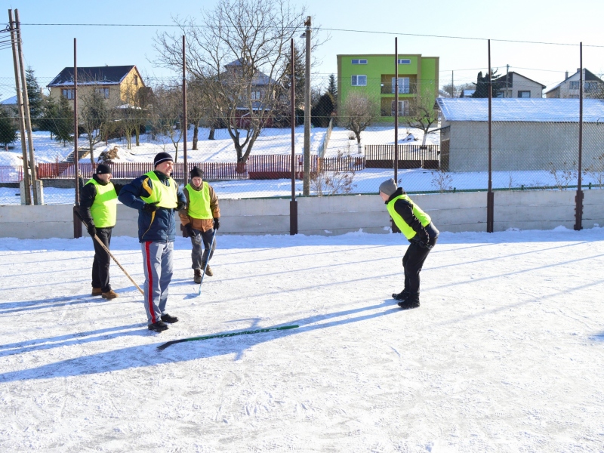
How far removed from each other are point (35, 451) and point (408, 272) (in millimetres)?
4103

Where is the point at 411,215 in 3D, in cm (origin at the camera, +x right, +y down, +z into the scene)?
(117, -12, 589)

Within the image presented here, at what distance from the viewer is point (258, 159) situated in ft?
69.3

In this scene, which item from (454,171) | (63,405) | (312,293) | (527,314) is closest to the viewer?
(63,405)

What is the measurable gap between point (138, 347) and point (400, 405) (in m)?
2.39

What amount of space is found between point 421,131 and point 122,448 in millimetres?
41299

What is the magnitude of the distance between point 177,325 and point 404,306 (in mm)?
2431

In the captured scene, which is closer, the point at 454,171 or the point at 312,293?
the point at 312,293

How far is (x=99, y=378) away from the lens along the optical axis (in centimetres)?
413

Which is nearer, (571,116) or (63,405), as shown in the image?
(63,405)

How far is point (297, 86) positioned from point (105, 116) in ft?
34.3

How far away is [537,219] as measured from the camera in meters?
12.2

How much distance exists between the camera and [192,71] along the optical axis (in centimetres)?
2492

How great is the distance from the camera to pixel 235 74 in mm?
24703

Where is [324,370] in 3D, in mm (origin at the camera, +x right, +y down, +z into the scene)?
(173, 1118, 4262)

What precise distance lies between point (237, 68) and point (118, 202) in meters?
15.0

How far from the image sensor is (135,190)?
5.19m

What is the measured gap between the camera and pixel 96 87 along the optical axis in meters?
31.7

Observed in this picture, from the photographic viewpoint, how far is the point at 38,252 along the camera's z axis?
31.9 feet

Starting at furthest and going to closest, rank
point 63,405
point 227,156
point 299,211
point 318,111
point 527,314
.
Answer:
point 318,111, point 227,156, point 299,211, point 527,314, point 63,405

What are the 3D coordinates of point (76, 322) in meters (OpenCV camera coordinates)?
(-2.29, 0.98, 5.57)

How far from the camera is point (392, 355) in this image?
4570mm
